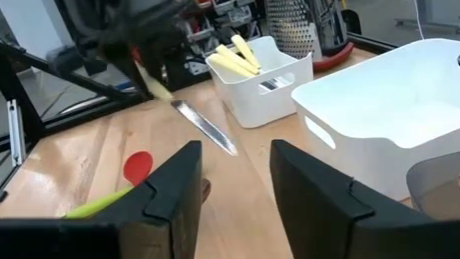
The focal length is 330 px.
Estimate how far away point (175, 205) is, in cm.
6.3
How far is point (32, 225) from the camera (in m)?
0.04
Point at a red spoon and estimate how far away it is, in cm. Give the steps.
Position in the image: (137, 167)
Endpoints: (126, 179), (150, 155)
Size in pixels = √((150 − 126)² + (179 − 155)²) = 34 px
Real size ≈ 4.4 cm
Distance from the camera = focal length × real size ÷ size in pixels = 330 × 4.4 ÷ 34 = 42.7 cm
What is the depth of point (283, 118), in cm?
49.4
